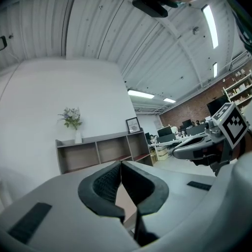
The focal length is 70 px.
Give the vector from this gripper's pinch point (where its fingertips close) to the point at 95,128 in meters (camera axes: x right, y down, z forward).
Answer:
(-0.331, -0.023, 0.651)

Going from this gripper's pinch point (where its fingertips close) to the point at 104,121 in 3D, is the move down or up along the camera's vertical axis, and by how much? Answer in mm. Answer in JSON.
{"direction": "up", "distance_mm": 102}

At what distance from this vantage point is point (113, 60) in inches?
55.93

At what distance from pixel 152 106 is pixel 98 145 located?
454.8cm

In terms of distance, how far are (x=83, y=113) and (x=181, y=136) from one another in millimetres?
2917

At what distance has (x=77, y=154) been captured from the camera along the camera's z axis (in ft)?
1.944

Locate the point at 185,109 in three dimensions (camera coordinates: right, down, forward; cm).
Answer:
(431.1, -121.4, 459.9)

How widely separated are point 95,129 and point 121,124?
339 mm

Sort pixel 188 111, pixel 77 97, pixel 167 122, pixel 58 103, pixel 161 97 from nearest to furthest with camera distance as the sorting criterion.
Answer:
pixel 58 103, pixel 77 97, pixel 161 97, pixel 188 111, pixel 167 122

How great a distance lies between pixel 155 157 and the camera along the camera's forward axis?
3.251m

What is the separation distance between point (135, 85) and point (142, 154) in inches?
98.78

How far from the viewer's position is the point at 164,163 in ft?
8.623

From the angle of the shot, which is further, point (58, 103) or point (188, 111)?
point (188, 111)

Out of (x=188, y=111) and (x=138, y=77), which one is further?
(x=188, y=111)

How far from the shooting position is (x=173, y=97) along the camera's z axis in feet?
14.197

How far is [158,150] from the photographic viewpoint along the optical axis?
3.253m

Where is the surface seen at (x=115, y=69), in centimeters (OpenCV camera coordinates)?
(-19.9, -121.3, 134.6)

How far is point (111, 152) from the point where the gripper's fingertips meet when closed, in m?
0.713

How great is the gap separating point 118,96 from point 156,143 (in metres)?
2.959

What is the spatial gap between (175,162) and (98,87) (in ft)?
10.701

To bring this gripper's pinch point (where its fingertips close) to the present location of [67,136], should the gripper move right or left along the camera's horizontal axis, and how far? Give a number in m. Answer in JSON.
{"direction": "left", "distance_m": 0.559}

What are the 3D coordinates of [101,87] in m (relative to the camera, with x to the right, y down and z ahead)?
(-0.352, -0.570, 0.984)

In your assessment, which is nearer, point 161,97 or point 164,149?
point 164,149

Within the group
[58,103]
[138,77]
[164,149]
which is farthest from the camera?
[164,149]

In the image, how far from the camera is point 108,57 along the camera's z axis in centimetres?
129.1

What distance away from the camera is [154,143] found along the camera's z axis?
3302 millimetres

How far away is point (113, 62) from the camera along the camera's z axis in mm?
1407
